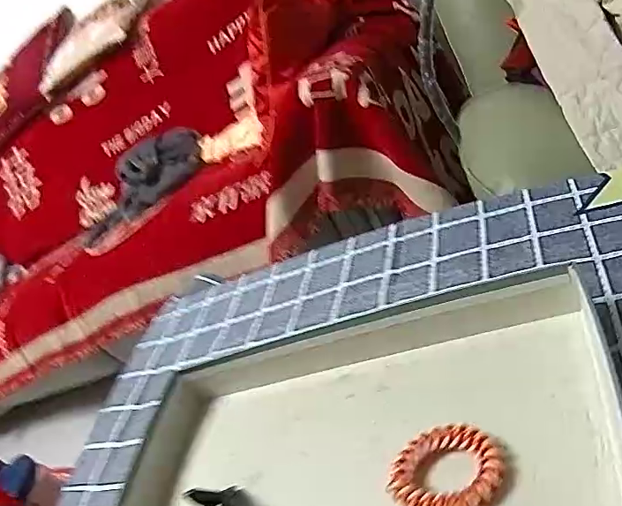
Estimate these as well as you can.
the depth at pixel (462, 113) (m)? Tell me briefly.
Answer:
From the lens, pixel (462, 113) is about 0.840 m away.
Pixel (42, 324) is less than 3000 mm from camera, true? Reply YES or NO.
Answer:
YES
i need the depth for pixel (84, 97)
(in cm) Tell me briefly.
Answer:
From the lens, pixel (84, 97) is about 177.3 cm away.
